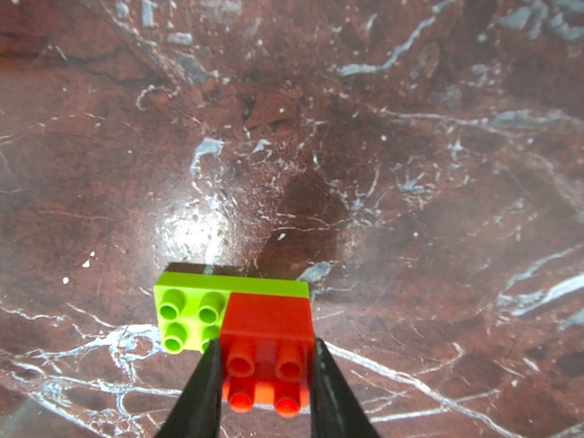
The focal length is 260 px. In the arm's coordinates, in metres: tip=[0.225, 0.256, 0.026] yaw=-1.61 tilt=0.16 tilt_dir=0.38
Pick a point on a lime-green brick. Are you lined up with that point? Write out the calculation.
Lime-green brick: pixel (192, 296)
Spot straight below the gripper: (265, 351)
Offset right in the picture ≈ -0.031 m
Offset up in the picture ≈ 0.012 m
Picture right, in the arm's axes = (cos(yaw), sin(yaw)) = (cos(-1.61), sin(-1.61)) = (-0.039, -0.999)
Picture up, in the arm's axes = (-sin(yaw), cos(yaw)) = (0.999, -0.039)
Move = offset right * picture right + offset up * picture up = -0.031 * (-0.039, -0.999) + 0.012 * (0.999, -0.039) = (0.013, 0.031) m
Target = tip + move = (0.225, 0.256) + (0.013, 0.031) = (0.238, 0.287) m
Distance to move = sqrt(0.013^2 + 0.031^2) = 0.034 m
Lined up (within 0.02 m)? 0.034 >= 0.02, so no
